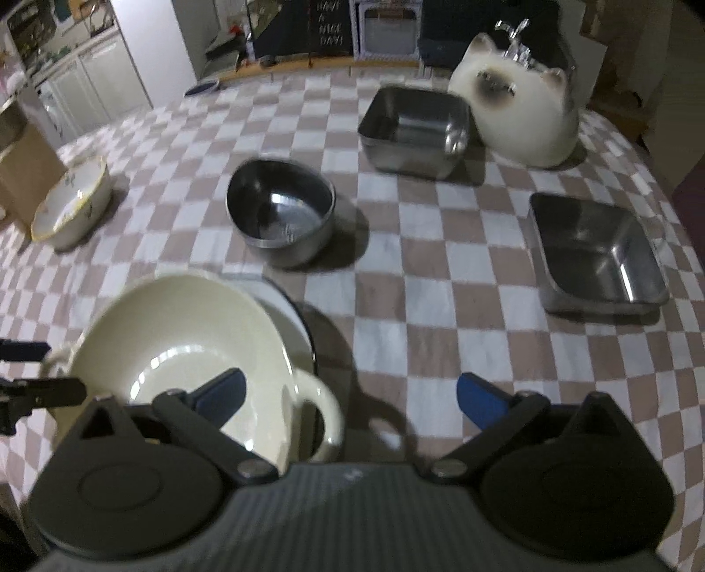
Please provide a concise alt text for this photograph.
A gripper is positioned over a table with a checked covering that holds metal containers, bowls and a cat-shaped ceramic object.
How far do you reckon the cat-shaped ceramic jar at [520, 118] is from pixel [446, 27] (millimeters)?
Approximately 1598 millimeters
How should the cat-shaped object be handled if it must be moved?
It should be grasped gently and kept upright, as it appears to be ceramic and could break if dropped.
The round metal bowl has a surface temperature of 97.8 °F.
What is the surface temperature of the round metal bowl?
The surface temperature of the round metal bowl is 97.8 °F.
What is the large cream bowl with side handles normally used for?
It is normally used for holding or serving food, such as soup or salad.
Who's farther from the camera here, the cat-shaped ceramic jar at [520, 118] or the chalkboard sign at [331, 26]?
The chalkboard sign
